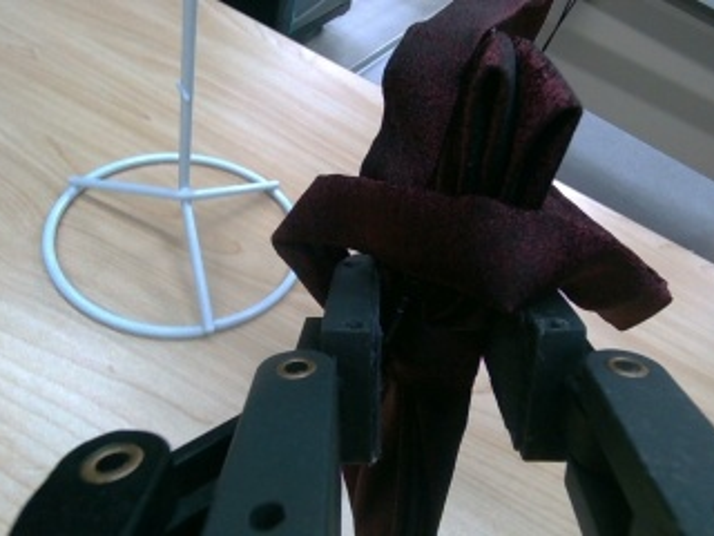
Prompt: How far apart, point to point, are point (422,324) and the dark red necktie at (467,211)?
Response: 2.5 centimetres

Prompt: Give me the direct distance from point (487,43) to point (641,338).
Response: 31.1 centimetres

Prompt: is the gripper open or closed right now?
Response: it's partly closed, with its jaws around some fabric.

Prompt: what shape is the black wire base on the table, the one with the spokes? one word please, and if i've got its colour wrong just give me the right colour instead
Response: white

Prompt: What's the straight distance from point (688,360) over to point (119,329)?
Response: 35.6 centimetres

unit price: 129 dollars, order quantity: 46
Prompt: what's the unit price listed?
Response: the unit price is 129 dollars.

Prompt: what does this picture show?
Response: a black gripper holds a folded dark red piece of fabric over a light wooden table, with a round white wire stand base nearby.

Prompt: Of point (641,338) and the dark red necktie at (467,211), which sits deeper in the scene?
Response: point (641,338)

